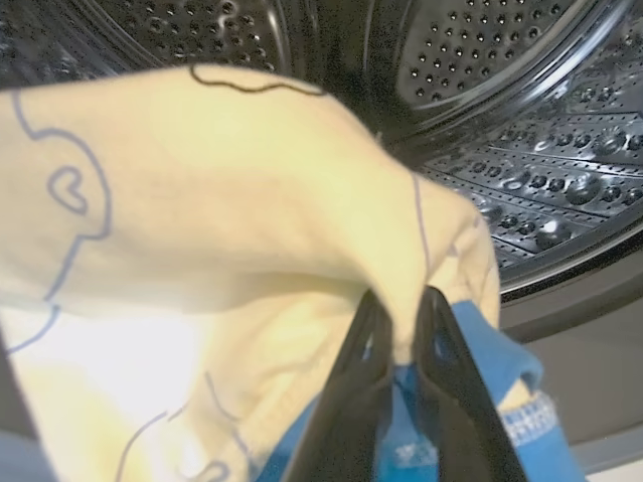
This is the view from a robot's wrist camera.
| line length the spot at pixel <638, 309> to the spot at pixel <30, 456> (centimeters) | 20 |
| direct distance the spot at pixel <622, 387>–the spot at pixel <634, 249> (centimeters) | 5 |
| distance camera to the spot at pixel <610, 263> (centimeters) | 18 |
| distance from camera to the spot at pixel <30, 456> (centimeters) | 16 |
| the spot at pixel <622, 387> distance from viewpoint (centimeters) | 15 |
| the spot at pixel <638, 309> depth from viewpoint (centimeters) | 16 |
